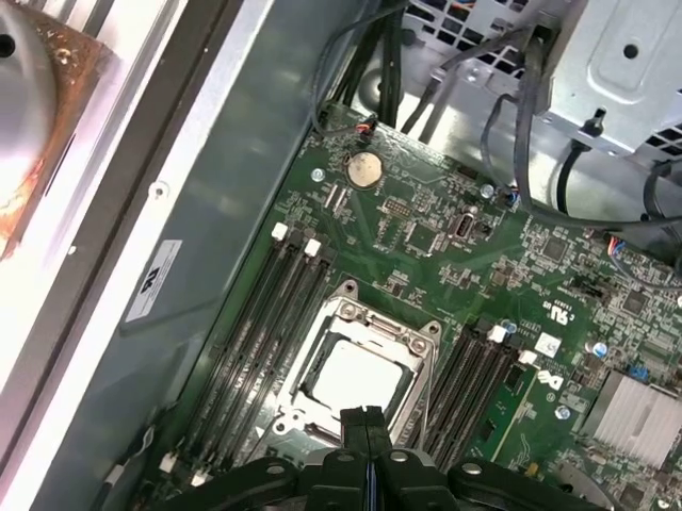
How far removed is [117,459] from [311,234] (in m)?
0.15

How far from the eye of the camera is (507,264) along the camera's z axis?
0.25m

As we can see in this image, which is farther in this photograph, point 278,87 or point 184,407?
point 184,407

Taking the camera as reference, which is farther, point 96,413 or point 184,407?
point 184,407

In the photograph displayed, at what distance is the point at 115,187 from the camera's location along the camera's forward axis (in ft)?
0.33

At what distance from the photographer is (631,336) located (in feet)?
0.82

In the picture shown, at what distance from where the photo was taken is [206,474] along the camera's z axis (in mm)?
241

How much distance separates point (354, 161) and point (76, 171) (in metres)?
0.18

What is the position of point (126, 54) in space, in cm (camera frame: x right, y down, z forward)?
(-13.9, -13.4, 27.4)

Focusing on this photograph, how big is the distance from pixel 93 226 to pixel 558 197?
249 mm

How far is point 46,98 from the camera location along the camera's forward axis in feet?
0.85

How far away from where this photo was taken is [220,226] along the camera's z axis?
18.4 cm

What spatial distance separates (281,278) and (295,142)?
0.261 ft

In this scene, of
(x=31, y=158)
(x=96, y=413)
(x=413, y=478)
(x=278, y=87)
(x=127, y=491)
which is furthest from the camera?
(x=31, y=158)

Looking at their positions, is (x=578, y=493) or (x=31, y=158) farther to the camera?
(x=31, y=158)

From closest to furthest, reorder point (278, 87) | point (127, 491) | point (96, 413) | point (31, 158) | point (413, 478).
point (413, 478) → point (96, 413) → point (278, 87) → point (127, 491) → point (31, 158)

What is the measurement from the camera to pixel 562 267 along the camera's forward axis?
9.89 inches

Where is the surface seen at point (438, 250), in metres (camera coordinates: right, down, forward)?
(0.059, -0.005, 0.252)

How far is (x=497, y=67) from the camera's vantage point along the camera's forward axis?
25.4cm

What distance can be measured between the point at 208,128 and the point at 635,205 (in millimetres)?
272

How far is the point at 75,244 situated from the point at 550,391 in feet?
0.84

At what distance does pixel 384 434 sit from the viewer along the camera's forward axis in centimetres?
13.0

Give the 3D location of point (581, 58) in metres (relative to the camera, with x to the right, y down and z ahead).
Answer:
(0.098, -0.081, 0.168)
